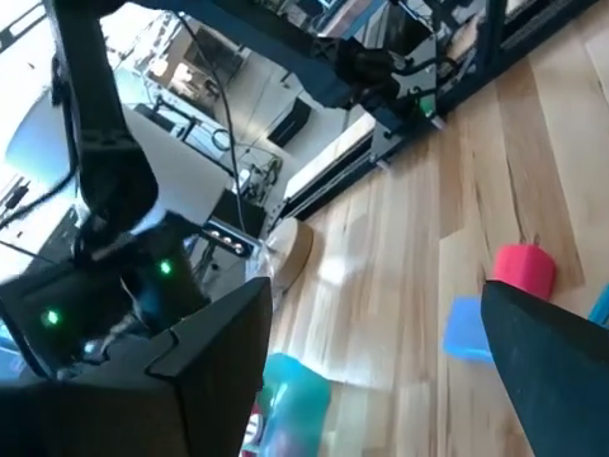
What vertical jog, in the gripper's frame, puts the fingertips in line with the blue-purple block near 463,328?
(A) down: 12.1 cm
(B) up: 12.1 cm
A
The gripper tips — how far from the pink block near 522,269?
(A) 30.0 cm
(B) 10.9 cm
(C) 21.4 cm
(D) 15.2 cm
C
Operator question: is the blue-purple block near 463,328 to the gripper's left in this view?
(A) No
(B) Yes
A
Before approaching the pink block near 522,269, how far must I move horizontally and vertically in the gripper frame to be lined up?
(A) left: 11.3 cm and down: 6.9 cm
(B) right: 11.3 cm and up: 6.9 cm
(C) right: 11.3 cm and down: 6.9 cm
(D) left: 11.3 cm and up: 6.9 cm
C
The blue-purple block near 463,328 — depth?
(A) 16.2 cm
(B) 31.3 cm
B
